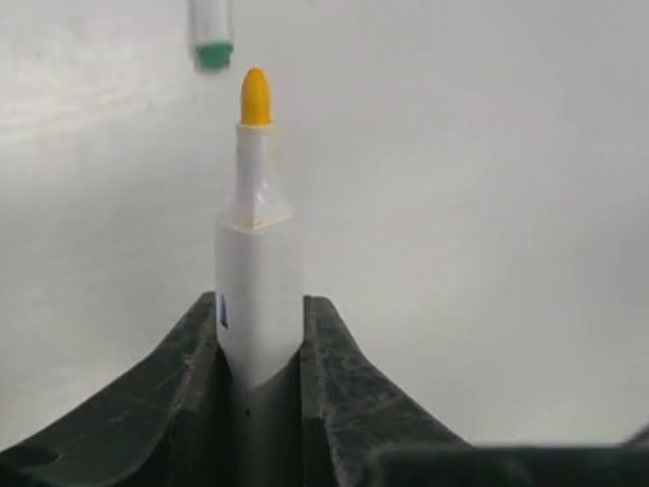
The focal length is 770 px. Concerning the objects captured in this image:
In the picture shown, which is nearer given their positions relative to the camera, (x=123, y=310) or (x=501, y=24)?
(x=123, y=310)

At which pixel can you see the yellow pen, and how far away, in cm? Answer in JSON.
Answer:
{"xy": [260, 236], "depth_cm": 10.4}

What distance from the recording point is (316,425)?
0.275 ft

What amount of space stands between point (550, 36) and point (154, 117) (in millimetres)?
206

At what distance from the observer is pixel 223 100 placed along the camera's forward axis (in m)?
0.270

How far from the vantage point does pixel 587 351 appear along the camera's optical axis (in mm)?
379

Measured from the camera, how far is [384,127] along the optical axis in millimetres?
310

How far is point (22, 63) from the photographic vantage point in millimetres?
232

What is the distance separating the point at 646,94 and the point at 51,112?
310mm

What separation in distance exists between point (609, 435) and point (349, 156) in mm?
205

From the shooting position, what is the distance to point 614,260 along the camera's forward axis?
0.391 m

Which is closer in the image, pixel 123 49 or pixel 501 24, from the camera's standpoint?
pixel 123 49

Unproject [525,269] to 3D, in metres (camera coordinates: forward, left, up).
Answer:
(0.355, -0.092, -0.012)

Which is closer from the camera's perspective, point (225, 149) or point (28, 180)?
point (28, 180)

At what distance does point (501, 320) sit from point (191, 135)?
0.166 m

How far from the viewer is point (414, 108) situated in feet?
1.046

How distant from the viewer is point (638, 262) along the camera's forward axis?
40.2cm

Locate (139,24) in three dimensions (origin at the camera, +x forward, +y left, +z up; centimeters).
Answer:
(25.2, 6.2, 7.4)
